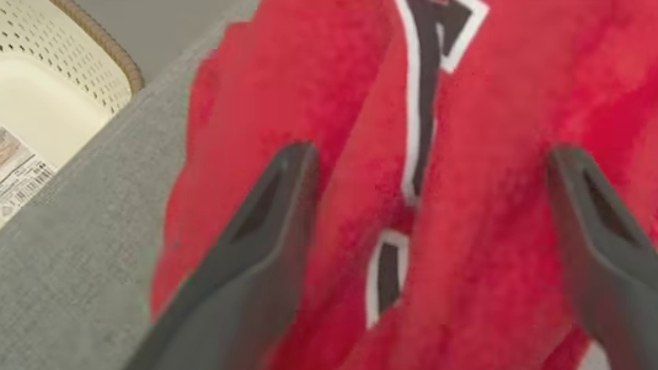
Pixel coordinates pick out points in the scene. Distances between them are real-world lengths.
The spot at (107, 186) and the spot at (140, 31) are 51 cm apart.
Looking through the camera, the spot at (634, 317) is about 7 cm away.
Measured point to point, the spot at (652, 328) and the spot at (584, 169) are 3 cm apart.
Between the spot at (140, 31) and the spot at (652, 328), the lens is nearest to the spot at (652, 328).
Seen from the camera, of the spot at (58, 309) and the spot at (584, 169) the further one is the spot at (58, 309).
